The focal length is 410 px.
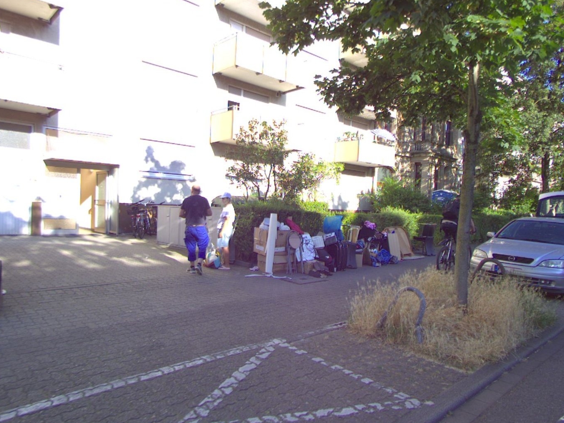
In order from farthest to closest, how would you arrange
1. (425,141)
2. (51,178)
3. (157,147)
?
(425,141)
(157,147)
(51,178)

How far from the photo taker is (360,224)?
11.2m

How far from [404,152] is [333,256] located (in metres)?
19.9

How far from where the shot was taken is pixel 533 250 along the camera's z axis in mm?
7894

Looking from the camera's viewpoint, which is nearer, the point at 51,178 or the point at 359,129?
the point at 51,178

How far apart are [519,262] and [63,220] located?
40.4ft

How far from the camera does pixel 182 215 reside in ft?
25.4

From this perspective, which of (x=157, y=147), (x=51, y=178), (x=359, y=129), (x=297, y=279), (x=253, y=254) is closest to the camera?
(x=297, y=279)

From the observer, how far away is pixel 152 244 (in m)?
11.3

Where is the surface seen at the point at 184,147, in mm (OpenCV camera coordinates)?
(-3847, -2445, 15953)

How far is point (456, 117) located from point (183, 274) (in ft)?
101

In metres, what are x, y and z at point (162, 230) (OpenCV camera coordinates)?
(-3.46, 0.54, 11.63)

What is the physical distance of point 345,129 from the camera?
76.5ft

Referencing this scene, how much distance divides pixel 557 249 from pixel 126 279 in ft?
25.1

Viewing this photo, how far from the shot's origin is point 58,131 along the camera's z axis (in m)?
12.5

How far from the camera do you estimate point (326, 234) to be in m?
9.42

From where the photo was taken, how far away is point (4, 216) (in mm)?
11473

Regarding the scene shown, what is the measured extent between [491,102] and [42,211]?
12169 millimetres

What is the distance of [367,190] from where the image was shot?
25.0 meters

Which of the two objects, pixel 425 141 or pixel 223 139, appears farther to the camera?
pixel 425 141

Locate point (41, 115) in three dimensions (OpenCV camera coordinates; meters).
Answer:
(-7.36, -2.84, 11.98)

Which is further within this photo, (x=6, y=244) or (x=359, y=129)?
(x=359, y=129)

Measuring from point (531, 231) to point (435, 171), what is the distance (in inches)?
772
